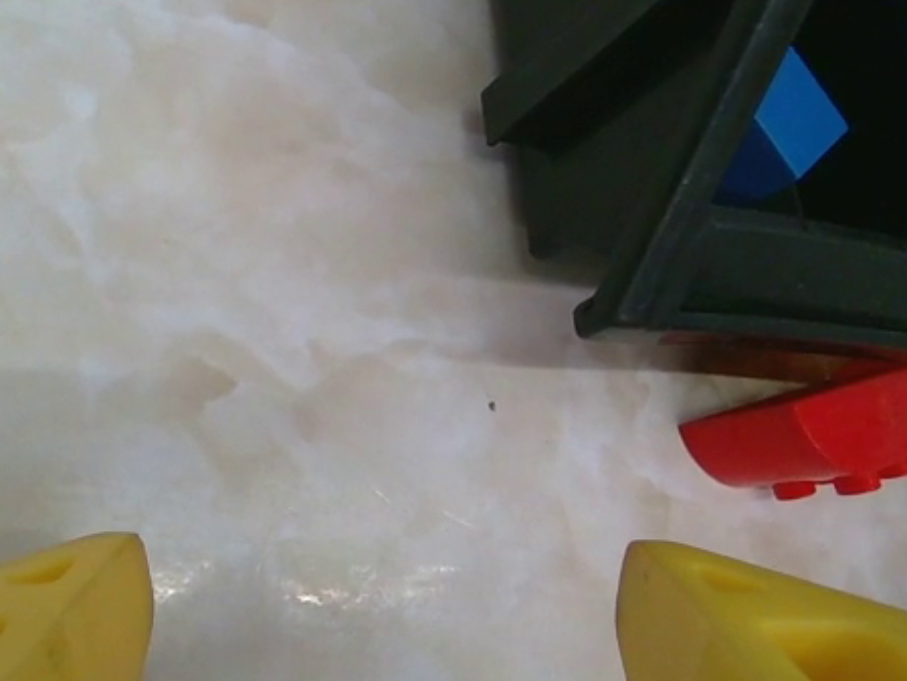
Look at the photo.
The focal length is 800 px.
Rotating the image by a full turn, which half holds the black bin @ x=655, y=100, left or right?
Right
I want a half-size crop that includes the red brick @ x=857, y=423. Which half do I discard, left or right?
Left
